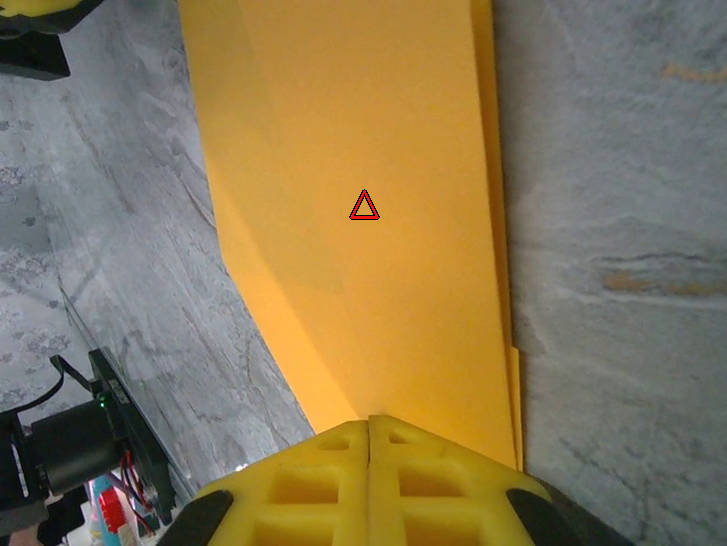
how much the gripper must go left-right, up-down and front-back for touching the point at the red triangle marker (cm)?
0 centimeters left, then 5 centimeters up, then 1 centimeter forward
